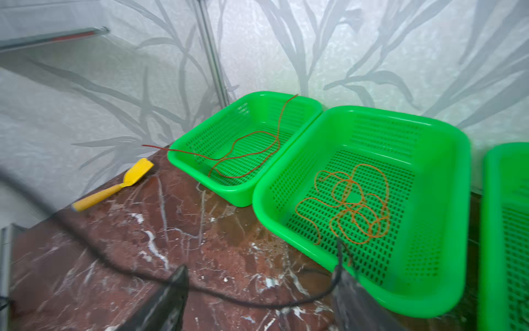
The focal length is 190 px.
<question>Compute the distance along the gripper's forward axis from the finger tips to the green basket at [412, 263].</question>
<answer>~116 mm.</answer>
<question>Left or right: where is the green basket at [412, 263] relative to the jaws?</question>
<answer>Right.</answer>
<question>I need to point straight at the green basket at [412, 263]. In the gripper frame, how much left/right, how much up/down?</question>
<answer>224 mm to the right and 148 mm down.</answer>
